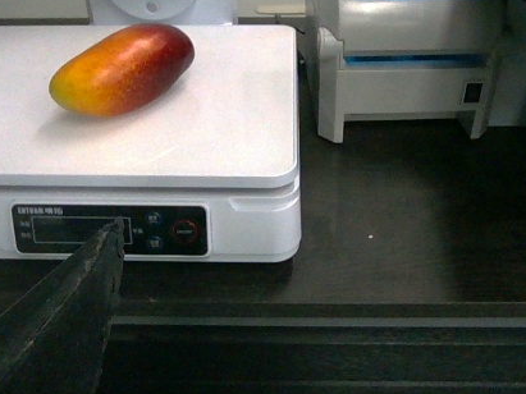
Operator: Still short of the dark red mango after the jaws advance 7 inches straight ahead?
Robot: yes
Operator: Which direction and how far sideways to align the fingertips with the dark red mango, in inches? Tell me briefly.
Robot: Should be 5.0 inches left.
